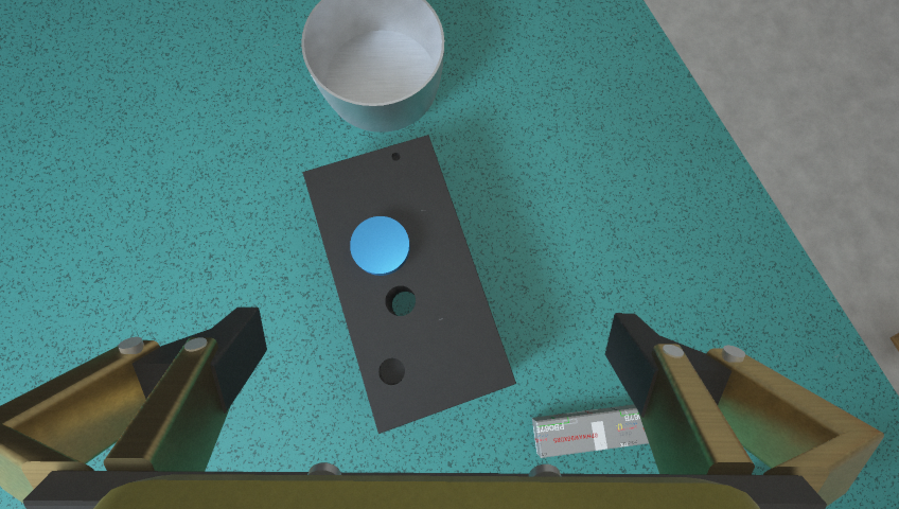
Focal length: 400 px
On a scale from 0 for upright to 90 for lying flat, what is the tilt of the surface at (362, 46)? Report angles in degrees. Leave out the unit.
90
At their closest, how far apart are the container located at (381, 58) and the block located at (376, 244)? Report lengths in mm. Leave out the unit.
26
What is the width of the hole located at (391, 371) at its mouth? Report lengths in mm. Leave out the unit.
15
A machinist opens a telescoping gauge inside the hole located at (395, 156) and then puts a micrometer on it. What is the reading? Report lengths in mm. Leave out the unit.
6
